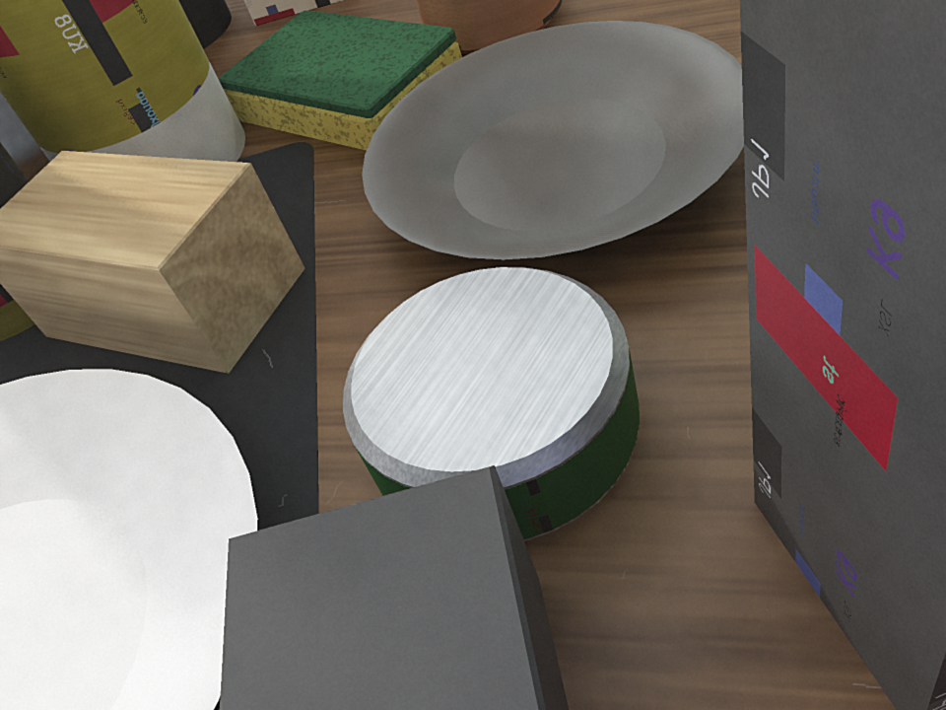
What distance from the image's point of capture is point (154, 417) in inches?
11.65

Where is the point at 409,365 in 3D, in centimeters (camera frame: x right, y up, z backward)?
(-1.9, -0.3, -25.9)

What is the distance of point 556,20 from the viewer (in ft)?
1.470

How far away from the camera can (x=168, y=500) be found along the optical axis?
0.280m

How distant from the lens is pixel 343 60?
419 mm

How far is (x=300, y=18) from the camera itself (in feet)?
1.519

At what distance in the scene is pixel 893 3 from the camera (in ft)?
0.339

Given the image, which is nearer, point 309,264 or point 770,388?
point 770,388

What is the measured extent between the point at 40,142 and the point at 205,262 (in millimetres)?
146

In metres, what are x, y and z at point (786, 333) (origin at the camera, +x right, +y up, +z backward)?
(0.061, 0.004, -0.173)

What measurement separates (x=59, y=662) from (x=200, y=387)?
0.106m

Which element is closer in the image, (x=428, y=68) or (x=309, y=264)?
(x=309, y=264)

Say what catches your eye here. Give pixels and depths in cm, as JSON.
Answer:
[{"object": "sponge", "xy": [335, 74], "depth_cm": 41.1}, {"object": "plate", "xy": [557, 140], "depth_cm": 37.1}]

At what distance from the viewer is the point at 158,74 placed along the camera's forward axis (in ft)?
1.250

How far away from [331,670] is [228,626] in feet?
0.091

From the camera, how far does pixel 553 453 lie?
22.8 centimetres

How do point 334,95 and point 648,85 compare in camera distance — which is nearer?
point 648,85

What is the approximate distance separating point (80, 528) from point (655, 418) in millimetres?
189
